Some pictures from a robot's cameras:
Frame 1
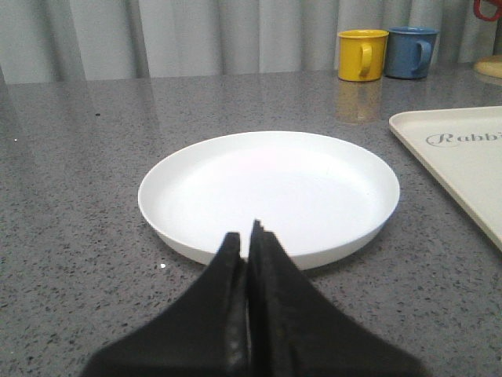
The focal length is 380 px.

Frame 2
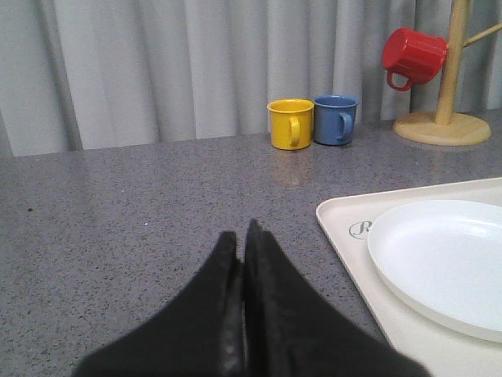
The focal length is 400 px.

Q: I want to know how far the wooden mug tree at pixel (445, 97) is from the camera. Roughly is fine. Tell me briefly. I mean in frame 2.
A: Estimated at 667 mm.
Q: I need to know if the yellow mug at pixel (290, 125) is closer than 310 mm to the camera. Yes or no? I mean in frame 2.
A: no
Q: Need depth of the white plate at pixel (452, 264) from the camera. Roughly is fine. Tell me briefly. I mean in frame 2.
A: 378 mm, roughly.
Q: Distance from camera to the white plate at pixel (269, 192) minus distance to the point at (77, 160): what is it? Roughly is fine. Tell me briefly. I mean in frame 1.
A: Around -81 mm, I think.
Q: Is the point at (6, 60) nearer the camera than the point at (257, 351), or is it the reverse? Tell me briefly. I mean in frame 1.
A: Looks like the point at (257, 351).
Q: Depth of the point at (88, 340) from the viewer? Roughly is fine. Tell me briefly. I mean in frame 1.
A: 183 mm or so.
